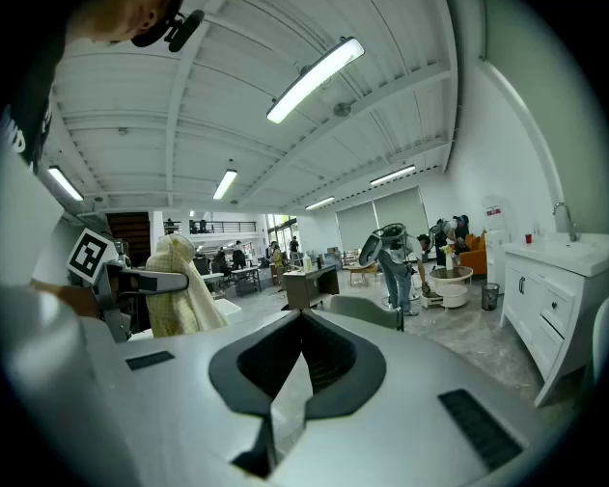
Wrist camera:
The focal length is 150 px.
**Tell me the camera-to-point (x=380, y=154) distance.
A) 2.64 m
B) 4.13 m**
A

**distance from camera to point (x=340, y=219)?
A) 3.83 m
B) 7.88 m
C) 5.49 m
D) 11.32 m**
C

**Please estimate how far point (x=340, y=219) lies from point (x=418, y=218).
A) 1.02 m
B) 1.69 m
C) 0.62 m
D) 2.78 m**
D

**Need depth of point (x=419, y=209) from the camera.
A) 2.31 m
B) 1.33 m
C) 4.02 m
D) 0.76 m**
C

